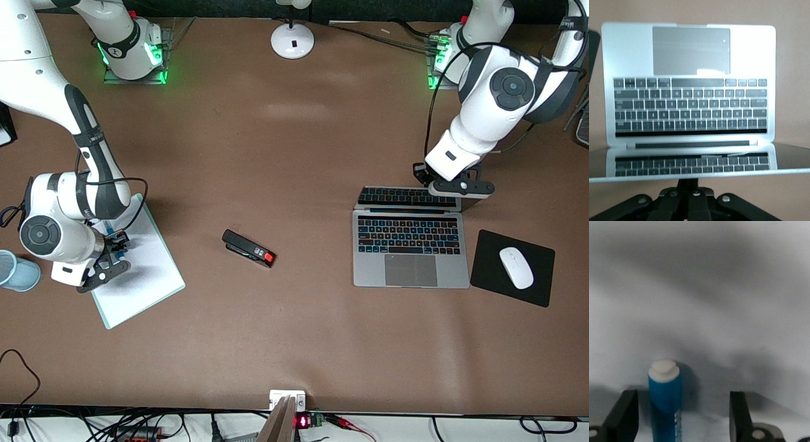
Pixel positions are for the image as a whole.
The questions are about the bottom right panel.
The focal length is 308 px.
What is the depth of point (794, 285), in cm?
14.4
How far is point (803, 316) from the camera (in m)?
0.149
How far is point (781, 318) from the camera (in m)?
0.149
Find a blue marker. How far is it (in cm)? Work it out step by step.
Position in the image: (667, 423)
Edge pixels: (651, 423), (681, 422)
Size in the image = √((681 − 651)² + (423 − 422)²) = 30 px
Real size ≈ 1.5 cm
Depth = focal length × real size / size in the image = 308 × 1.5 / 30 = 15.4 cm
